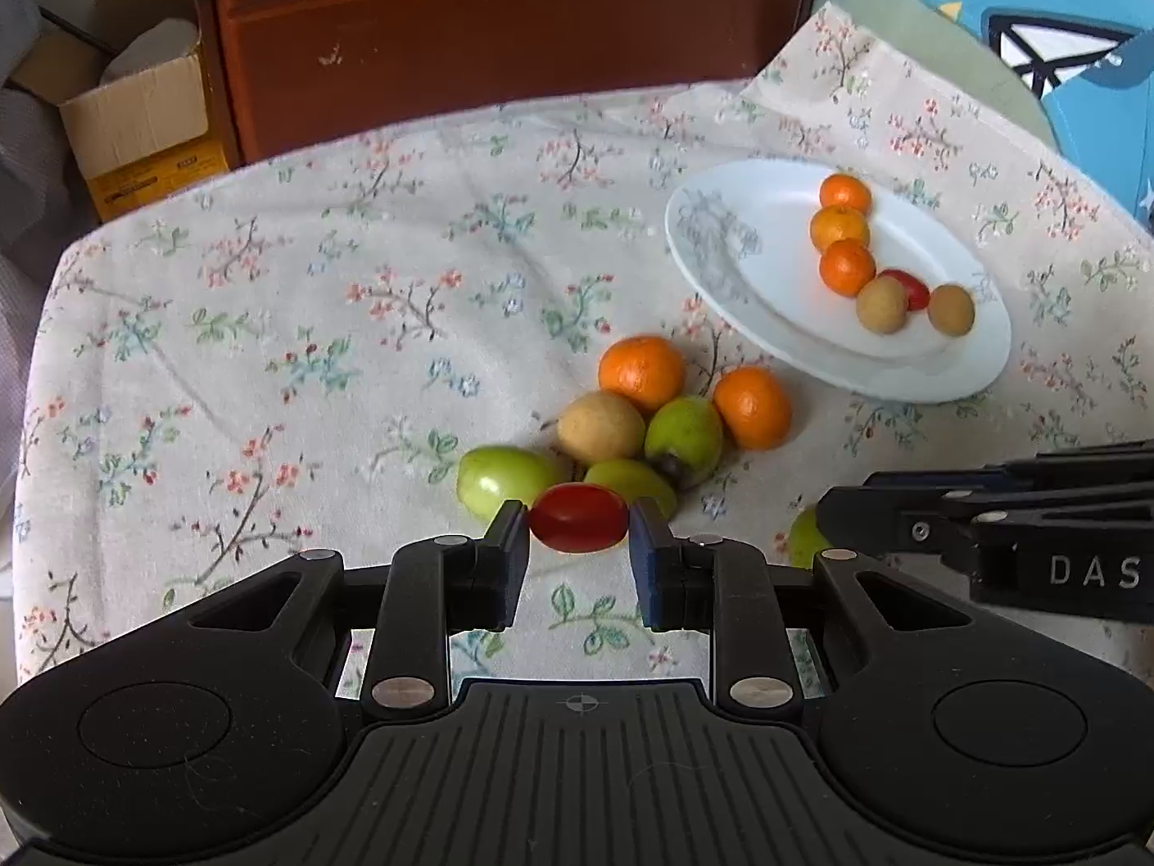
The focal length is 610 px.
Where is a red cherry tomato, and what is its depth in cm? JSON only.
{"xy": [579, 519], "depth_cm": 15.0}
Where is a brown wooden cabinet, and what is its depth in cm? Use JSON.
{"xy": [501, 23], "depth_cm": 33.9}
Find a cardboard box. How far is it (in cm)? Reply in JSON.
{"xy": [141, 129], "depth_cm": 35.5}
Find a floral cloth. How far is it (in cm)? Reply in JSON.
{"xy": [296, 334], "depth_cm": 25.1}
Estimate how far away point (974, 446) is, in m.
0.239
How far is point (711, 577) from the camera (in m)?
0.104
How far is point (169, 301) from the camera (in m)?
0.258
